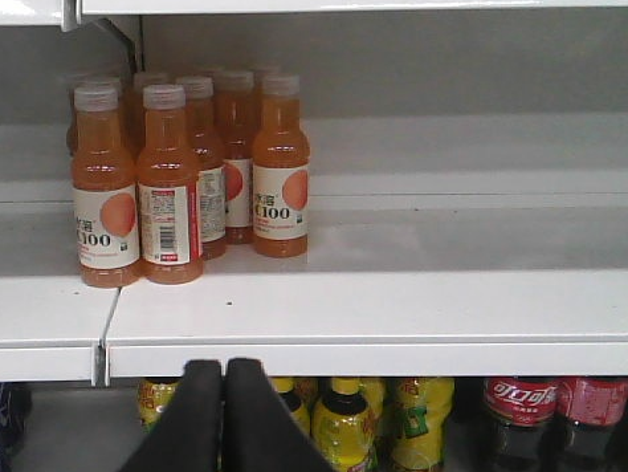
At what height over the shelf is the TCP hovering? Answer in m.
approx. 0.229 m

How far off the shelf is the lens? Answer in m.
approx. 0.304 m

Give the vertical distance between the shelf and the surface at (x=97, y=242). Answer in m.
approx. 0.050 m

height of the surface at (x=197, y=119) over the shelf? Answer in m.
approx. 0.156 m

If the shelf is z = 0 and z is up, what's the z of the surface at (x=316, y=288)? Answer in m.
approx. 0.000 m

